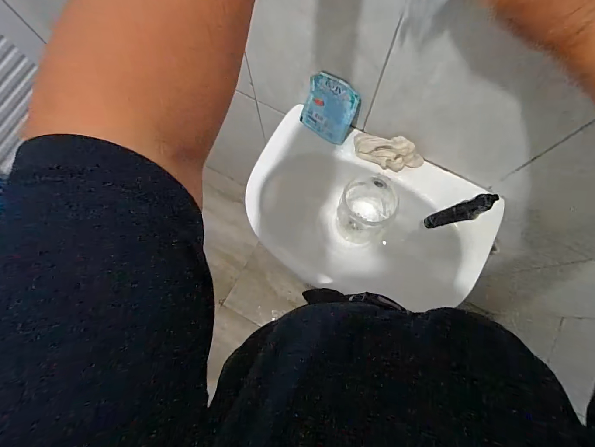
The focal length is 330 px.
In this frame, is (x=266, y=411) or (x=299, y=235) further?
(x=299, y=235)

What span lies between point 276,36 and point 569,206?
56.7 cm

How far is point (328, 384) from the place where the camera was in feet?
1.02

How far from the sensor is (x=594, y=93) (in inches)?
10.55

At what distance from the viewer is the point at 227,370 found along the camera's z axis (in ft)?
0.89

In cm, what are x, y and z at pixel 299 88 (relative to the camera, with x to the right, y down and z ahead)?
(0.4, -24.5, 59.6)

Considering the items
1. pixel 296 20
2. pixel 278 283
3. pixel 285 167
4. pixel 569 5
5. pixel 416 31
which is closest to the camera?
pixel 569 5

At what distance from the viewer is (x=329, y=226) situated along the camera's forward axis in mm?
692

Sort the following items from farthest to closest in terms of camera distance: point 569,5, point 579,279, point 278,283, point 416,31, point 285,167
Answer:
point 278,283
point 579,279
point 285,167
point 416,31
point 569,5

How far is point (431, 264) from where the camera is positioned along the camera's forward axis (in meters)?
0.63

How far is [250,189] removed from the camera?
607mm

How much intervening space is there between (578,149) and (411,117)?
0.24 m

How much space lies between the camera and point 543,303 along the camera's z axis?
83.8 cm

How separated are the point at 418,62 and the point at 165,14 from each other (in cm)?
36.4

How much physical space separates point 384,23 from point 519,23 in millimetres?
166

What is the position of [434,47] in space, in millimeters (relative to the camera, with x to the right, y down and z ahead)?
(163, -208, 389)

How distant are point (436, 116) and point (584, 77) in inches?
9.24

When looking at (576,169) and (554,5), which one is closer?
(554,5)

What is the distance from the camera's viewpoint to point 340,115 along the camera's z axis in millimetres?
572

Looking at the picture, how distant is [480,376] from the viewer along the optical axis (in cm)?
28.9

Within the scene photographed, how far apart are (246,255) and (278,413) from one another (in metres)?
1.11

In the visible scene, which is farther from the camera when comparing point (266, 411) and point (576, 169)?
point (576, 169)

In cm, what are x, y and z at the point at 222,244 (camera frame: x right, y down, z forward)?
(-30.1, 8.5, 131.9)
